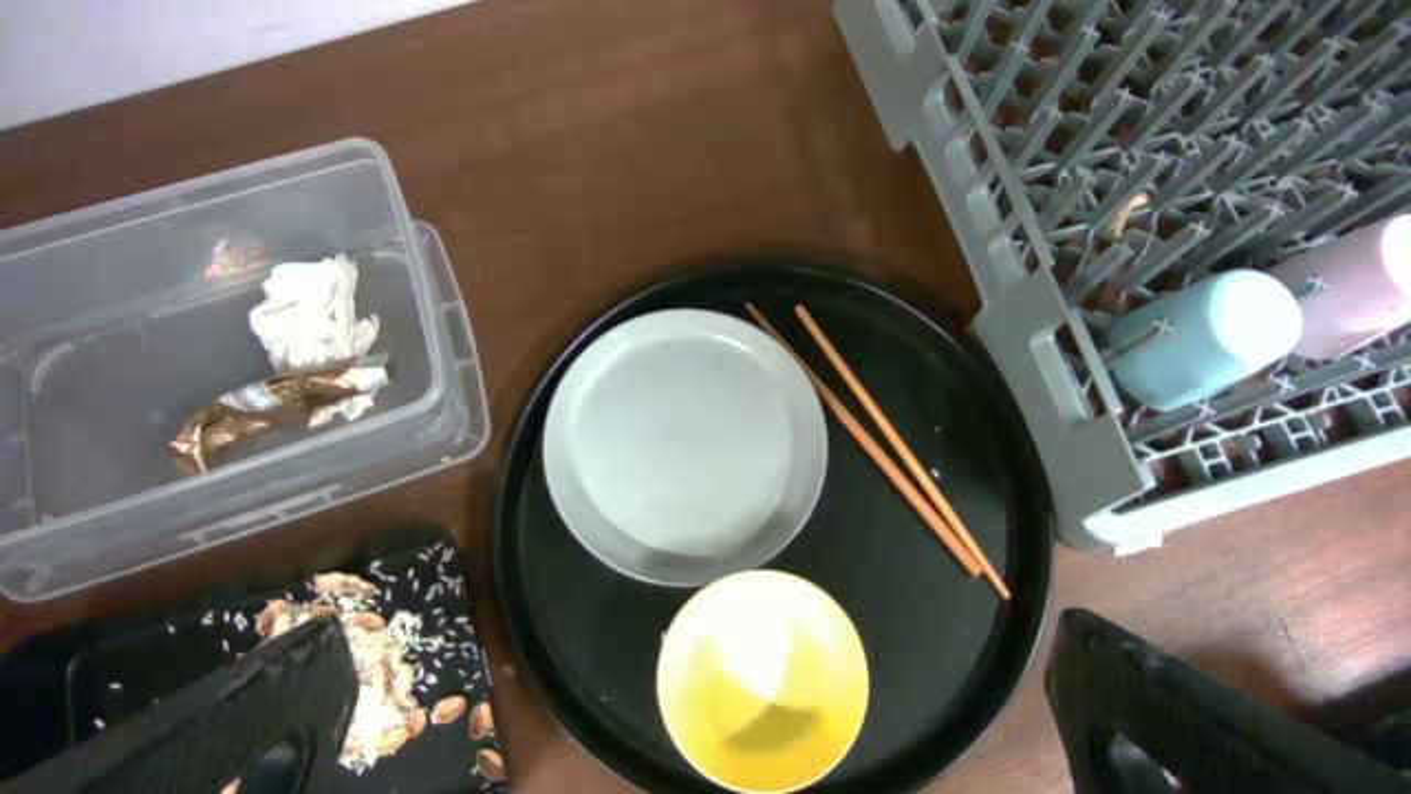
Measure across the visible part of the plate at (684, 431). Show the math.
Actual size ~ 18.7 cm
Edge pixels: (549, 489), (818, 403)
Size in pixels = sqrt((818 - 549)**2 + (489 - 403)**2) = 282 px
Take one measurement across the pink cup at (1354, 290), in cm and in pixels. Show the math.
Actual size ~ 6.9 cm
Edge pixels: (1336, 239), (1372, 338)
Size in pixels = sqrt((1372 - 1336)**2 + (338 - 239)**2) = 105 px
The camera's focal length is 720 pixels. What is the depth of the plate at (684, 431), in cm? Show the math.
Depth = focal length * actual size / size in pixels = 720 * 18.7 / 282 = 47.7 cm
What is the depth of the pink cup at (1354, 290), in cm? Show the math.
Depth = focal length * actual size / size in pixels = 720 * 6.9 / 105 = 47.3 cm
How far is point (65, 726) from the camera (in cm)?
43.0
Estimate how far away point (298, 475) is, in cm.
43.3
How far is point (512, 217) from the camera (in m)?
0.547
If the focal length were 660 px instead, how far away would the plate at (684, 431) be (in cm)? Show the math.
Depth = focal length * actual size / size in pixels = 660 * 18.7 / 282 = 43.8 cm
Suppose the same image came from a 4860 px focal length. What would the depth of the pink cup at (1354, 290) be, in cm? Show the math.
Depth = focal length * actual size / size in pixels = 4860 * 6.9 / 105 = 319.4 cm
